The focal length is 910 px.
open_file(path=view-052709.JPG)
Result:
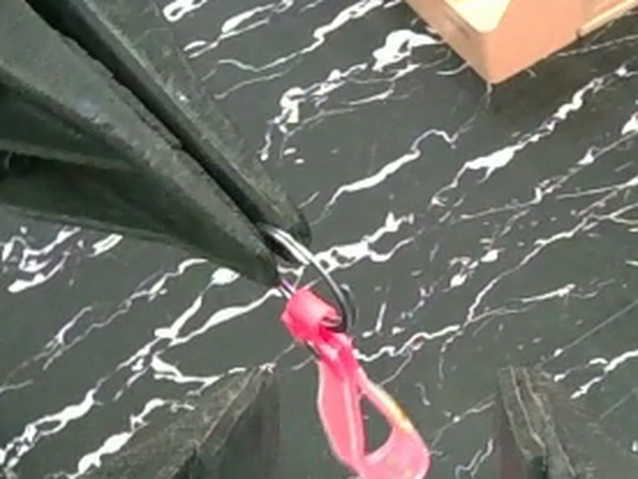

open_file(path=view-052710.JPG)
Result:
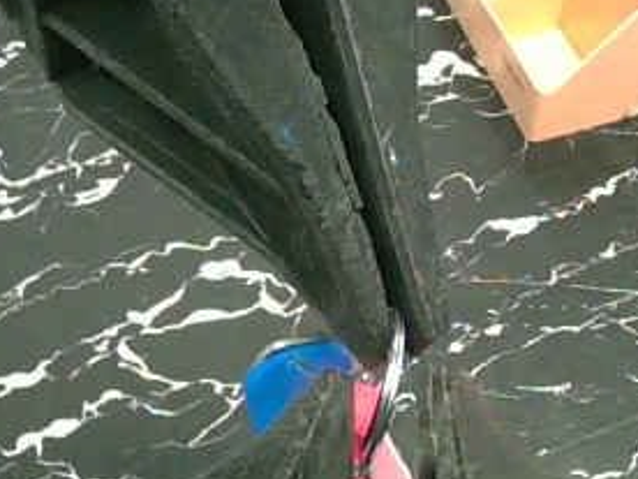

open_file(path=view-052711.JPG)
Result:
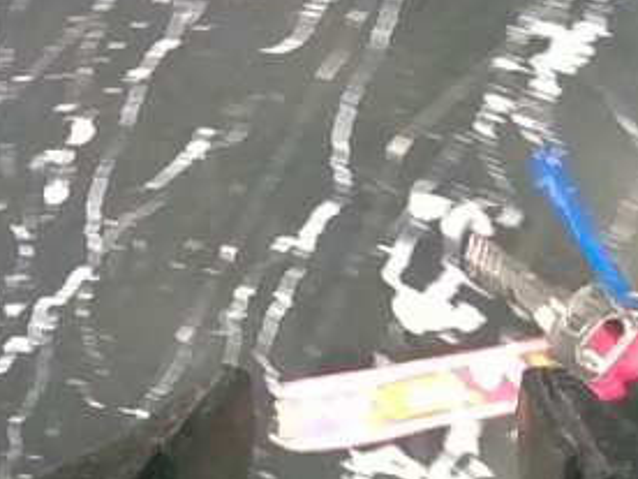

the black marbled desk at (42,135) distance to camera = 13 inches.
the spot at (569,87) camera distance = 10 inches.
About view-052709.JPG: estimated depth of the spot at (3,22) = 7 inches.
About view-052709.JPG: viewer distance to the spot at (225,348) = 19 inches.
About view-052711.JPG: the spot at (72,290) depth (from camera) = 12 inches.
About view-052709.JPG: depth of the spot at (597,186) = 19 inches.
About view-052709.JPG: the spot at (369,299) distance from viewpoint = 19 inches.
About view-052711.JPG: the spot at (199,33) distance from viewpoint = 12 inches.
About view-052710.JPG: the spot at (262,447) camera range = 4 inches.
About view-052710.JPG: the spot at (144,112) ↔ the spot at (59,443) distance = 12 inches.
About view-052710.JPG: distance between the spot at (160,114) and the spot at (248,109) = 2 inches.
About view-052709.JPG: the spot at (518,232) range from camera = 19 inches.
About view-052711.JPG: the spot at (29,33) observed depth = 13 inches.
